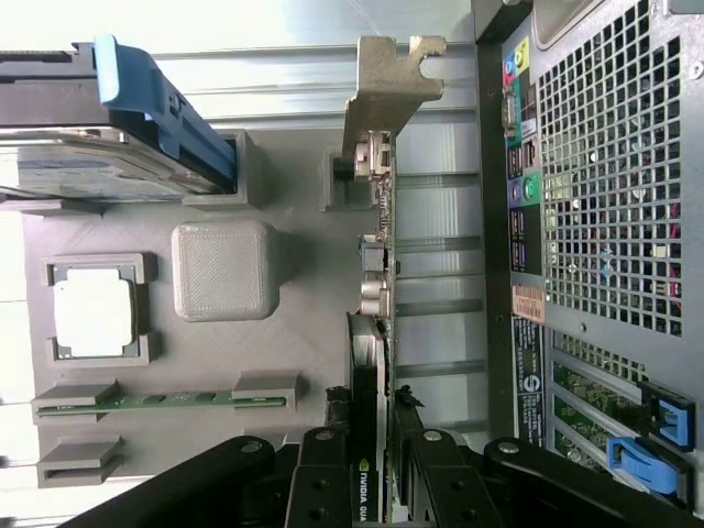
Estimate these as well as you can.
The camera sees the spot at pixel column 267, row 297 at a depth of 5.0 inches.
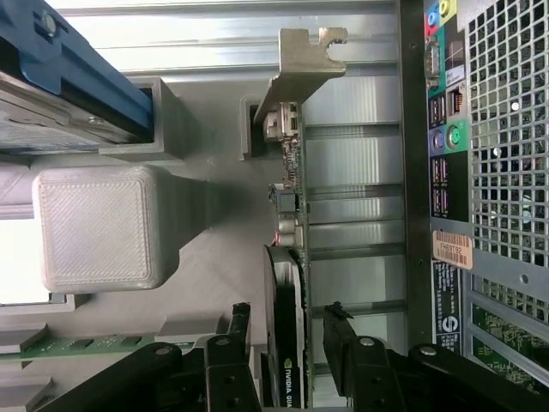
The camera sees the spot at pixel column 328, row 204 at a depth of 8.8 inches.
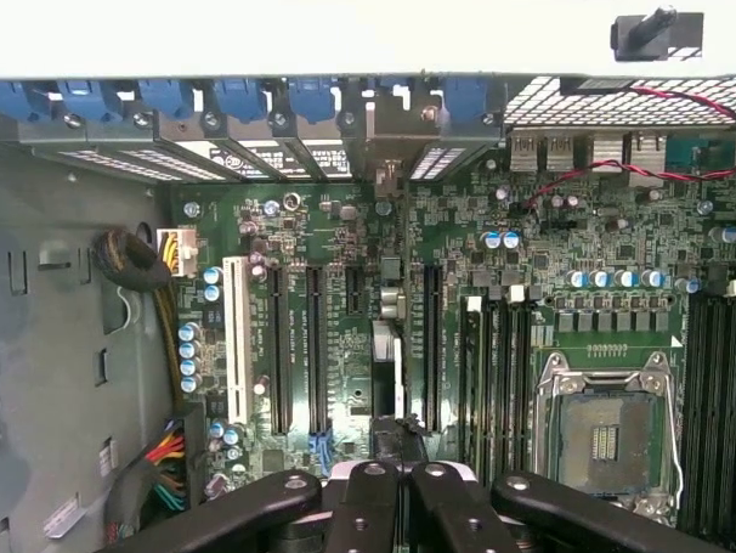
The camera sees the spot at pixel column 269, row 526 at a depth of 3.5 inches.
